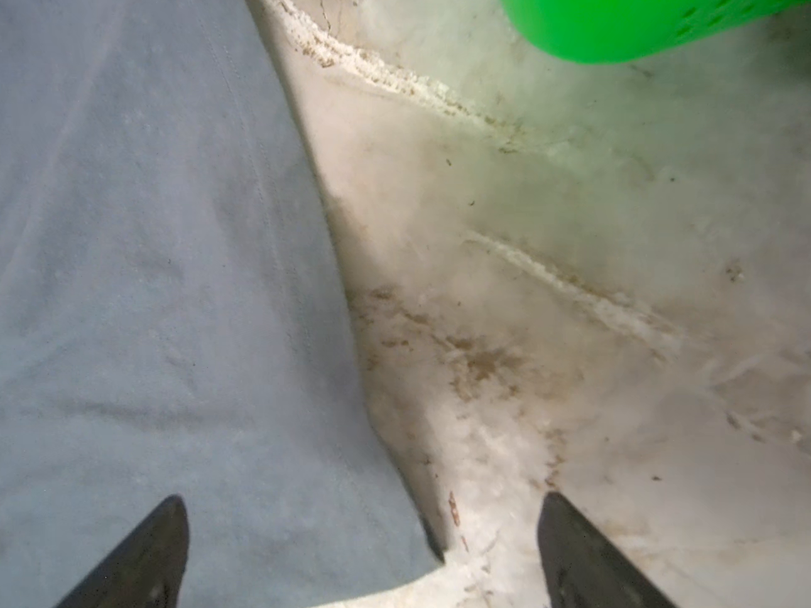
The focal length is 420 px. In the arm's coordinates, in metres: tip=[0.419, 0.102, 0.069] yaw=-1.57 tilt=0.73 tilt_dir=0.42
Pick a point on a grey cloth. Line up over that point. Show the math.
Grey cloth: at (61, 335)
Going straight down, the gripper lands at: (412, 463)
Error right in the image ≈ -0.160 m
Error up in the image ≈ 0.042 m
Image right, in the arm's axes = (cos(yaw), sin(yaw)) = (cos(-1.57), sin(-1.57)) = (0.001, -1.000)
Image up, in the arm's axes = (-sin(yaw), cos(yaw)) = (1.000, 0.001)
Move = error right · image right + error up · image up = -0.160 · (0.001, -1.000) + 0.042 · (1.000, 0.001) = (0.042, 0.160) m
Goal = tip + move = (0.419, 0.102) + (0.042, 0.160) = (0.461, 0.262) m
Distance to move = √(0.042² + 0.160²) = 0.165 m
Lined up before moving (within 0.02 m)? 0.165 ≥ 0.02, so no
